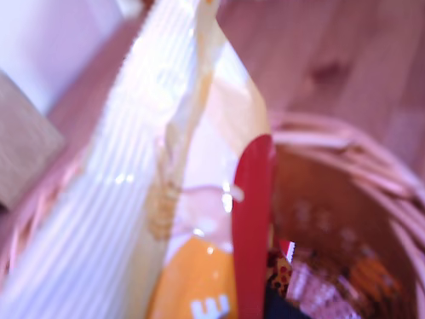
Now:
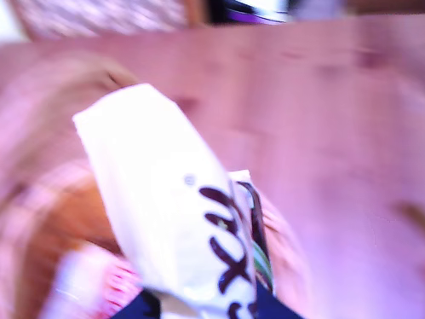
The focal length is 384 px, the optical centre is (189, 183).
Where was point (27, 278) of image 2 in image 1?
hidden
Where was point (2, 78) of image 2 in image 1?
[124, 52]
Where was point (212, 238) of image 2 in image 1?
moved
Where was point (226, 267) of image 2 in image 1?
moved
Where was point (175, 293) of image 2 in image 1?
moved
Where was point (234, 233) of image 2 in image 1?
moved
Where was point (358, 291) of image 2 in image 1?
out of view
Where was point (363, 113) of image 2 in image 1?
out of view
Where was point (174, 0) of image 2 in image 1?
out of view
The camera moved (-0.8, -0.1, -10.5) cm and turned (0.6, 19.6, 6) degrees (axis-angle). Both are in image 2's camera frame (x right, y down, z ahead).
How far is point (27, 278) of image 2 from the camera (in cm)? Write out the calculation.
Match in image 1: hidden, so can't triangulate
Estimated depth ~ 25.3 cm
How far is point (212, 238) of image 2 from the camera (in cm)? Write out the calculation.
Match in image 1: it moved, so can't triangulate
Estimated depth ~ 8.2 cm
